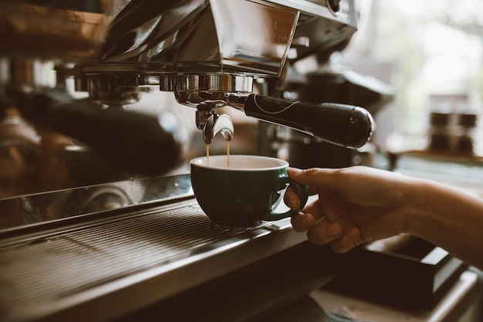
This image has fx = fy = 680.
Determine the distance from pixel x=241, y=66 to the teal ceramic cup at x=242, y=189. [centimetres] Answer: About 11.4 cm
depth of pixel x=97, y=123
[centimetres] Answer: About 71.7 cm
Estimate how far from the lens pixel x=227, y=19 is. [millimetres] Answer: About 608 mm
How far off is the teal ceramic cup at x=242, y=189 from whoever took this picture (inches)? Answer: About 24.8 in
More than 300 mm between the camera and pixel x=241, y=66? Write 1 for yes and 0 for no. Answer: 1
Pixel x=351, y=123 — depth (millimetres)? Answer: About 585 mm
